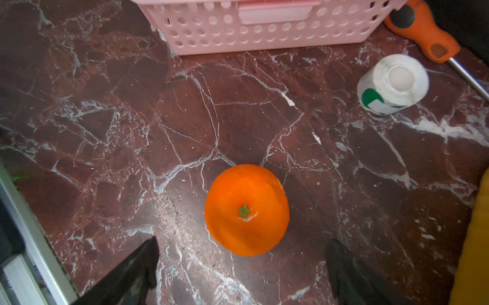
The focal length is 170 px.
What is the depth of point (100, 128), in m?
0.211
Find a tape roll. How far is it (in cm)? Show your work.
Position in the image: (393, 87)
Opposite edges: (381, 59), (402, 108)
Apparent size = √((402 − 381)² + (108 − 59)²) = 53 px
Physical size ≈ 5.2 cm
Depth = focal length × physical size / apparent size = 170 × 5.2 / 53 = 16.7 cm
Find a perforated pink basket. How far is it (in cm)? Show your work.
Position in the image: (199, 27)
Opposite edges: (154, 27), (375, 27)
Apparent size = 375 − 154 = 221 px
Physical size ≈ 23.8 cm
Depth = focal length × physical size / apparent size = 170 × 23.8 / 221 = 18.3 cm
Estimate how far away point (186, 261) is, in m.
0.182
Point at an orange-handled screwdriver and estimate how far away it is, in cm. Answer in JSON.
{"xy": [410, 21], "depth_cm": 19.2}
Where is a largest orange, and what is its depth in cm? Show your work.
Position in the image: (247, 207)
Opposite edges: (207, 226), (285, 195)
Apparent size = √((285 − 207)² + (226 − 195)²) = 84 px
Physical size ≈ 7.0 cm
Depth = focal length × physical size / apparent size = 170 × 7.0 / 84 = 14.2 cm
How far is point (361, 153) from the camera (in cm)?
19.2
